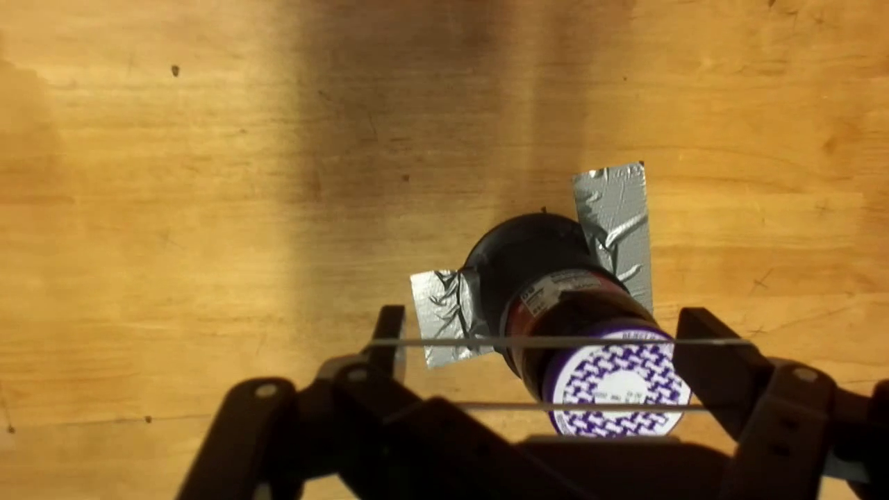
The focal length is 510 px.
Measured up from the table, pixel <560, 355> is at 13.3 cm.
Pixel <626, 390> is 13.5 cm above the table.
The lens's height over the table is 32.1 cm.
